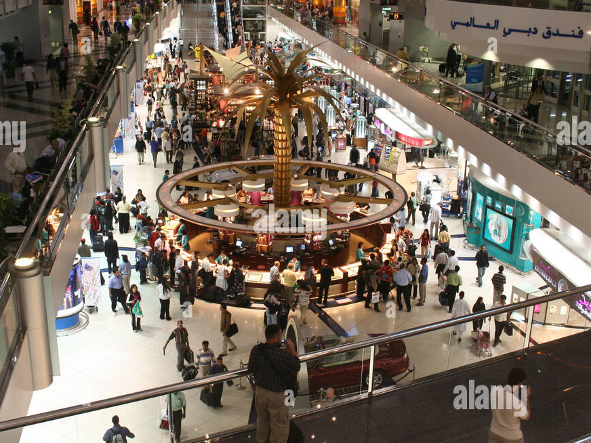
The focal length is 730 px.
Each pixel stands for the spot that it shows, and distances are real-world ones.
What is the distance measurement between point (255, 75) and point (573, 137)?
1149 centimetres

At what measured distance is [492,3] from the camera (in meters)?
17.9

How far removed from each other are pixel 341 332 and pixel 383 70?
38.6 ft

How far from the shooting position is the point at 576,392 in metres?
6.54

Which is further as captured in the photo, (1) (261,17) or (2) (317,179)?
(1) (261,17)

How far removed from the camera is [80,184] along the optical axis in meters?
13.6

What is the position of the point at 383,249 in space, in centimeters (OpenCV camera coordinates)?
(237, 76, 1974)

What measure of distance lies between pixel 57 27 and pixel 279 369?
2986cm

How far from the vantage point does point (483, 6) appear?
59.1ft

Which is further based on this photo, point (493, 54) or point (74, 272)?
point (493, 54)

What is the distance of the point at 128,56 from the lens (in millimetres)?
23942

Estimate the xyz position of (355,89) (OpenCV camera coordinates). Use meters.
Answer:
(2.84, -6.27, 35.02)

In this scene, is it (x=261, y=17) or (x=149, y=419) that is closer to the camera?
(x=149, y=419)

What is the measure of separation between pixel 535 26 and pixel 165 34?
36.3 m

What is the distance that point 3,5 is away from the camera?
891 inches

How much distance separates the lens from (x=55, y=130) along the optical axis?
16.2 m

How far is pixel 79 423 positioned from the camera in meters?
5.55

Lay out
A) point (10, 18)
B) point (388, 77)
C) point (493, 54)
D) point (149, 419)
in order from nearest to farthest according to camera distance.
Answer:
1. point (149, 419)
2. point (493, 54)
3. point (388, 77)
4. point (10, 18)

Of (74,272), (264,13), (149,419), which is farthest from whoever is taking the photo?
(264,13)

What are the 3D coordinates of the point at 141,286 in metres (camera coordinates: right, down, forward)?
(-3.78, 1.61, 17.92)

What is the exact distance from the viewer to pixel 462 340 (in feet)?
23.0

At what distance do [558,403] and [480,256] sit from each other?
1171cm

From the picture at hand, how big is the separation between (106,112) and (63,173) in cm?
649
